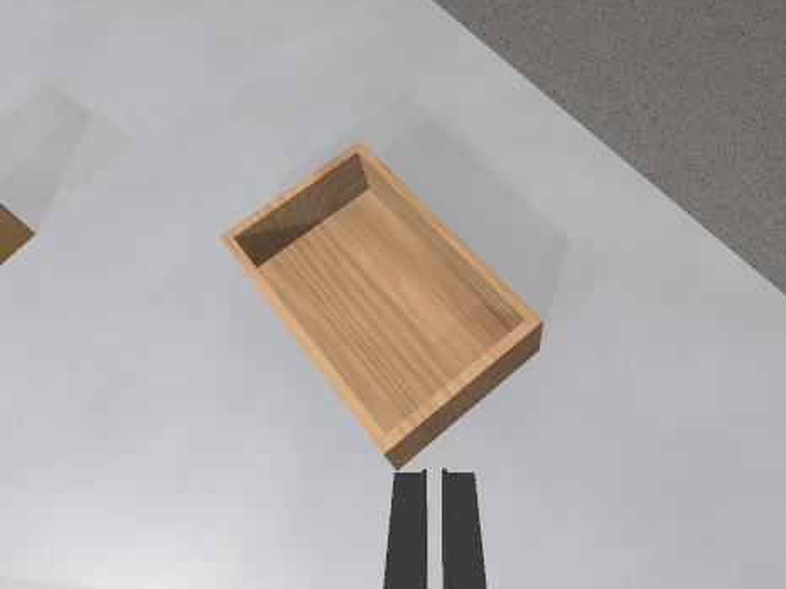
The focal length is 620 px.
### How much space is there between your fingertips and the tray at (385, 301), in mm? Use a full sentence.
The distance separating the tray at (385, 301) from the fingertips is 149 millimeters.

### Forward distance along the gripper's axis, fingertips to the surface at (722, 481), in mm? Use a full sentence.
Along where the gripper points, the separation between its tips and the surface at (722, 481) is 89 millimeters.

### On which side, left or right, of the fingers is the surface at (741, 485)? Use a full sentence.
From the hand's current position, the surface at (741, 485) is to the right.

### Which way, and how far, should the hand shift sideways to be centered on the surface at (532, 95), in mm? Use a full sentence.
The left/right displacement of the surface at (532, 95) relative to the tool tip is 48 millimeters right.

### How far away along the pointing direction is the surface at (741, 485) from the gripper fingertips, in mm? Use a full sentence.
The remaining forward travel before the fingers are even with the surface at (741, 485) is 88 millimeters.

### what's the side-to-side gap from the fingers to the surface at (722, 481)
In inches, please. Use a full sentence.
The off-center distance of the surface at (722, 481) from the gripper centerline is 3.8 inches right.

